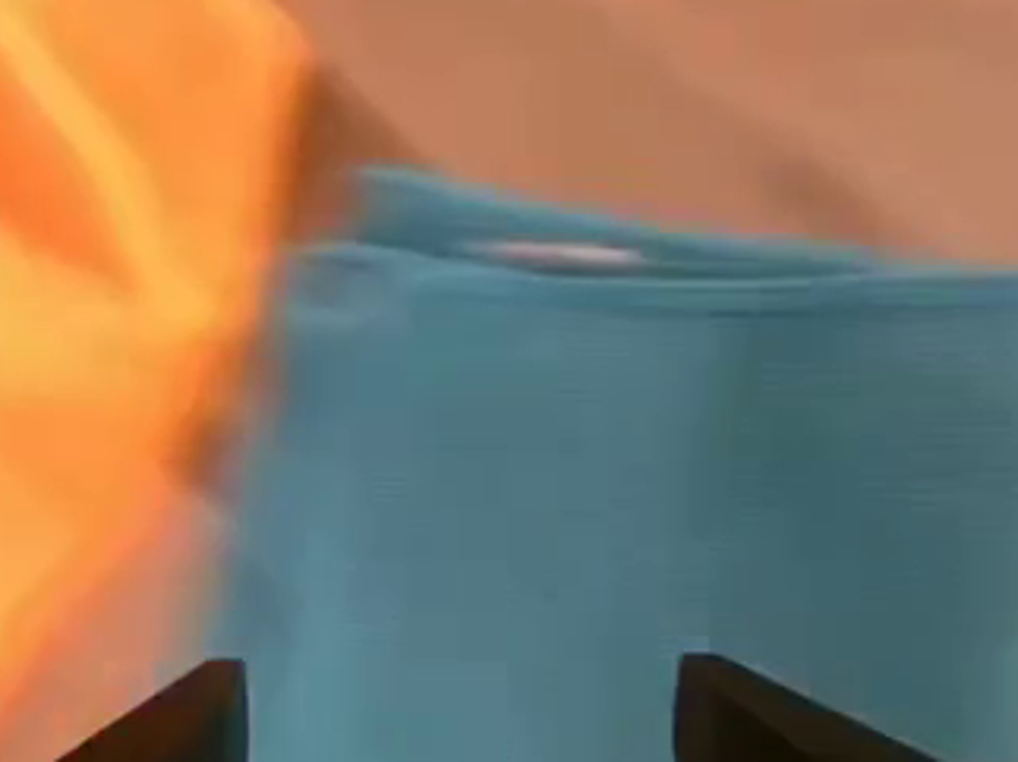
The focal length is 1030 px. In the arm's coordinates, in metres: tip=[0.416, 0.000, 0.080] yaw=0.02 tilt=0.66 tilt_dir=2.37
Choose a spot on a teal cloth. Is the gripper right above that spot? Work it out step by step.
Teal cloth: at (780, 454)
Going straight down, the gripper lands at: (658, 669)
Error right in the image ~ 0.022 m
Error up in the image ~ 0.037 m
Image right, in the arm's axes = (cos(yaw), sin(yaw)) = (cos(0.02), sin(0.02)) = (1.000, 0.020)
Image up, in the arm's axes = (-sin(yaw), cos(yaw)) = (-0.020, 1.000)
Move = error right * image right + error up * image up = 0.022 * (1.000, 0.020) + 0.037 * (-0.020, 1.000) = (0.021, 0.037) m
Target = tip + move = (0.416, 0.000) + (0.021, 0.037) = (0.437, 0.037) m
Distance to move = sqrt(0.021**2 + 0.037**2) = 0.043 m
Lined up (within 0.02 m)? 0.043 >= 0.02, so no
